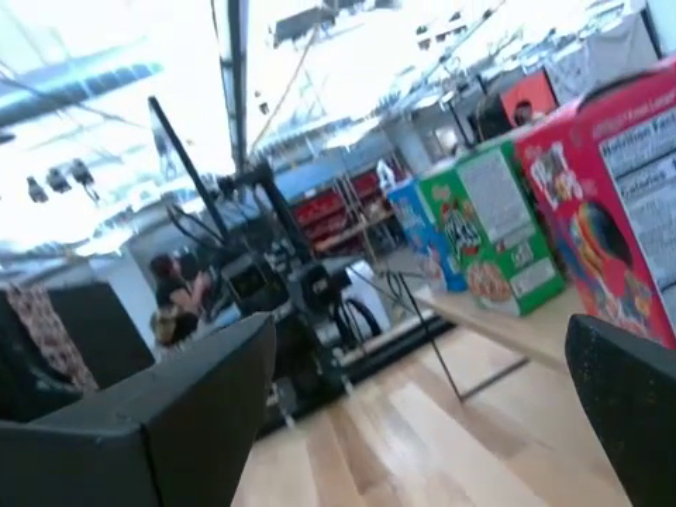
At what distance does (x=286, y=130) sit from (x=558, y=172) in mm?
3970

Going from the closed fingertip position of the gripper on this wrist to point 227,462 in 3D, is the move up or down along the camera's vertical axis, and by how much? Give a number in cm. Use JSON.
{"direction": "down", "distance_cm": 1.8}

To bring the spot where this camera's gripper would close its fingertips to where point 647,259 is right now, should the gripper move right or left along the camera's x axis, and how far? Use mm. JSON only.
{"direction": "right", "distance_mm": 102}

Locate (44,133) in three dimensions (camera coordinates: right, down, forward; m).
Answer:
(-2.182, -0.900, 3.616)

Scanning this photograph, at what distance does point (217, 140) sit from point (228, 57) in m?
1.02

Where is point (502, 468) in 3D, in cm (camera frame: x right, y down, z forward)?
(15.2, 19.8, 40.4)

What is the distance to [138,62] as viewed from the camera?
11.075 ft

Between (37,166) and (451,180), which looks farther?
(37,166)

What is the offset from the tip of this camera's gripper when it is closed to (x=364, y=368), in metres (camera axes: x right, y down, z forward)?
(0.026, 0.178, 0.676)

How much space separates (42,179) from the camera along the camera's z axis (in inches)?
152.63

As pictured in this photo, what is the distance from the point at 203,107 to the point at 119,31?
2.663 ft

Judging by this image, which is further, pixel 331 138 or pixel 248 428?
pixel 331 138

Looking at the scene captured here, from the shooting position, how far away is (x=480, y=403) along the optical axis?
0.52m

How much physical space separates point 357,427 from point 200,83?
354.9cm

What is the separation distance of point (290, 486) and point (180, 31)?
133.45 inches

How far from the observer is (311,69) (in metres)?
3.78

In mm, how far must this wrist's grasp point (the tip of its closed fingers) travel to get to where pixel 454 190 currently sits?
231

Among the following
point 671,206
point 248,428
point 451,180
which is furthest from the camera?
point 451,180

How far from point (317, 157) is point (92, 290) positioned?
2.25m

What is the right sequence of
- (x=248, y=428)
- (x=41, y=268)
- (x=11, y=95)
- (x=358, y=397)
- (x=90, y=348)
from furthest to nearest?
(x=41, y=268) > (x=90, y=348) > (x=11, y=95) > (x=358, y=397) > (x=248, y=428)

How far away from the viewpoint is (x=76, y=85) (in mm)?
3363

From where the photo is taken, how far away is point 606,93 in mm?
171

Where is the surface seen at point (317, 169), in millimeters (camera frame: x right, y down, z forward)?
(-167, -741, 4080)

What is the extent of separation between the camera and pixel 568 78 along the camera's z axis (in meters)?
3.37

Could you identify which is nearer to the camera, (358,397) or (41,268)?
(358,397)

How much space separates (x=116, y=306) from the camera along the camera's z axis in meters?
4.21

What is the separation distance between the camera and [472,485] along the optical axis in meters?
0.40
